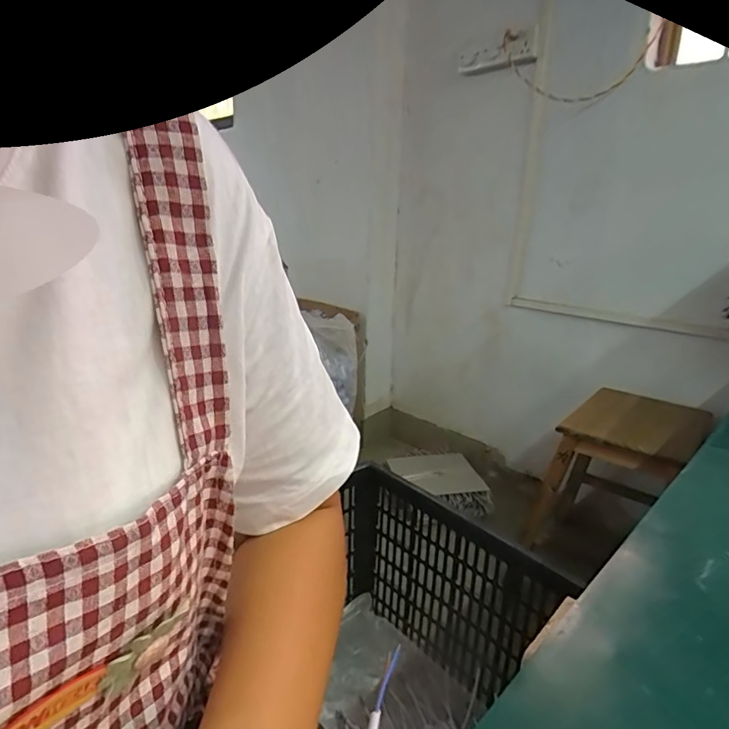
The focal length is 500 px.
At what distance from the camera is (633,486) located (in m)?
1.332

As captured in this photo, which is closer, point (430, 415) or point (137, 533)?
point (137, 533)

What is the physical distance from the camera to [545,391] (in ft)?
5.125

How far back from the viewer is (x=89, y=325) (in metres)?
0.183

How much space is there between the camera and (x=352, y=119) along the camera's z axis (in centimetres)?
180.0

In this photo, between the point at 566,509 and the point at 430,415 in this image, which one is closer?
the point at 566,509

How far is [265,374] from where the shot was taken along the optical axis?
0.928 feet

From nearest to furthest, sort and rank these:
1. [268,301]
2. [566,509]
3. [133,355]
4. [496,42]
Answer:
[133,355] < [268,301] < [496,42] < [566,509]

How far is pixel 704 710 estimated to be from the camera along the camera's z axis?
0.278 meters

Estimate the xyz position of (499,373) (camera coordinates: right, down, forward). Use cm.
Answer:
(47.1, 3.2, 173.4)

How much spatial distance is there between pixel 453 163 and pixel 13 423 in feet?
5.530

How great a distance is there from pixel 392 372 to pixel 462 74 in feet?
3.570

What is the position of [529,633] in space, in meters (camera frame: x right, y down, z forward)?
(0.284, 0.465, 0.856)

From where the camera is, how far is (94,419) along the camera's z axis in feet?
0.594

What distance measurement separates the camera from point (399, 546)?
1086mm

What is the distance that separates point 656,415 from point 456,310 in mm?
798

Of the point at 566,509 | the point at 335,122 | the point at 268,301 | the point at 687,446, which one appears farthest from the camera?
the point at 335,122

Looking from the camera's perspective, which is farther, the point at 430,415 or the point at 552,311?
the point at 430,415

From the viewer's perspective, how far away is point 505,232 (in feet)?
5.233

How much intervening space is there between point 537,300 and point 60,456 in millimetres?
1545

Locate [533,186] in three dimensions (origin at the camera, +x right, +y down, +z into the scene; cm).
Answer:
(51.1, -53.7, 149.5)

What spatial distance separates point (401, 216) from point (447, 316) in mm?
413

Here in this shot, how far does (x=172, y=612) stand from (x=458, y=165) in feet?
5.472
